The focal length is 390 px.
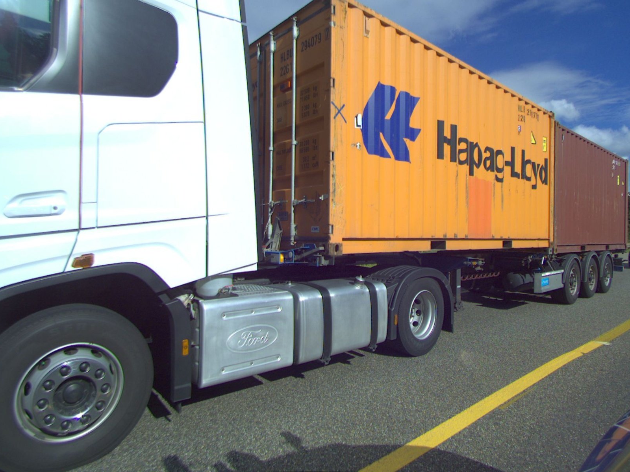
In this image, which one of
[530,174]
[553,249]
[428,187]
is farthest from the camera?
[553,249]

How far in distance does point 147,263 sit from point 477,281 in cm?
767

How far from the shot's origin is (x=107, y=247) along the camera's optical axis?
99.8 inches

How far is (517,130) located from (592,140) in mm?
4126

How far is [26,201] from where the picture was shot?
7.39 feet

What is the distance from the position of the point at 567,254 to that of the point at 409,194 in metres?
5.82

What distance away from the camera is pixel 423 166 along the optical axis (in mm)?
4841

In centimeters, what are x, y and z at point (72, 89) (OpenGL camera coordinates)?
(-147, 86, -235)

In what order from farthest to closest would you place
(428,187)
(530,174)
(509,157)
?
1. (530,174)
2. (509,157)
3. (428,187)

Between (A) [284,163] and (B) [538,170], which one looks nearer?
(A) [284,163]

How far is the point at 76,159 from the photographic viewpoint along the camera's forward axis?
7.92 ft

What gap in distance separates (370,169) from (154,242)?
2416 millimetres

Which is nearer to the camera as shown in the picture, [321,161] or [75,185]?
[75,185]

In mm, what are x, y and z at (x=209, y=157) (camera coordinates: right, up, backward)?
(-811, 584, -2988)

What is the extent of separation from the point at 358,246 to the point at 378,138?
3.85ft

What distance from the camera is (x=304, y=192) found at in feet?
14.1

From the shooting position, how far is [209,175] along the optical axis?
2982mm

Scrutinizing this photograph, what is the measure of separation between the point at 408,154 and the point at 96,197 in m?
3.38

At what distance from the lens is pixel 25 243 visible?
2266mm

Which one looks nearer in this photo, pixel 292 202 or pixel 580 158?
pixel 292 202

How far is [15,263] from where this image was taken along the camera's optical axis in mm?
2203

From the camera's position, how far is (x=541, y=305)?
8.13 metres

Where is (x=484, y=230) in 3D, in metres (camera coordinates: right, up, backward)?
(2.54, 0.08, -5.89)
